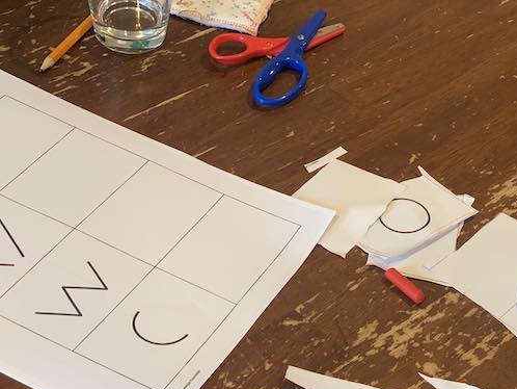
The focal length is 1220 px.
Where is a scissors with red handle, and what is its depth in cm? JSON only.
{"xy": [264, 45], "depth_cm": 105.4}
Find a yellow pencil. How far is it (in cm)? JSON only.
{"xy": [66, 43], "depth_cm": 103.2}
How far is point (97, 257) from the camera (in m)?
0.893
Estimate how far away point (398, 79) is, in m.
1.055
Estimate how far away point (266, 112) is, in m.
1.014
